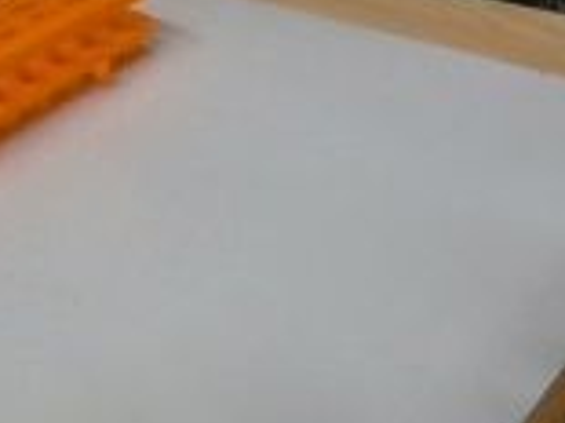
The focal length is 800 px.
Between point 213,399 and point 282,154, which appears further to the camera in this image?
point 282,154

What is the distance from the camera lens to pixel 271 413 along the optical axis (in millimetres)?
268

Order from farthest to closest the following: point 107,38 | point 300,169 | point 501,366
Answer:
point 107,38
point 300,169
point 501,366

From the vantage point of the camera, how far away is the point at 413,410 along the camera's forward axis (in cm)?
26.3

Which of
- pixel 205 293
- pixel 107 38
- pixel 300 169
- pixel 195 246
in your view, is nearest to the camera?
pixel 205 293

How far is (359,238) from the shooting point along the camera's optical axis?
32.9cm

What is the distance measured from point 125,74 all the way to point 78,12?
48mm

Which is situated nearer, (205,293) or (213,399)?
(213,399)

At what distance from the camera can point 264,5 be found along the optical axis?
1.666ft

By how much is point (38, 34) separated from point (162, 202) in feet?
0.417

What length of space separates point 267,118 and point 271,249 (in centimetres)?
9.9

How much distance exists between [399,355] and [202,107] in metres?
0.195

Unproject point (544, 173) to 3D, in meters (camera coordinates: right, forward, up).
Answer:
(0.111, 0.346, 0.017)

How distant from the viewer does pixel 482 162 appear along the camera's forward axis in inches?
14.06

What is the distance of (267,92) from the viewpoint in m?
0.426

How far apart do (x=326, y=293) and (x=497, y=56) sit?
22.3 centimetres

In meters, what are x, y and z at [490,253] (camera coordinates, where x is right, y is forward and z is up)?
(0.080, 0.313, -0.016)

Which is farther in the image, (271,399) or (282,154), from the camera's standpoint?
(282,154)

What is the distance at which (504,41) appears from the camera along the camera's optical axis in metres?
0.473

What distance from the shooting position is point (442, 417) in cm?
26.0

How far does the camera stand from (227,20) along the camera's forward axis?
499mm

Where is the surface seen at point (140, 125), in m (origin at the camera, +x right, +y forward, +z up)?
(-0.076, 0.417, 0.046)

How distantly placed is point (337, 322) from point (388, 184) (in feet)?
0.272
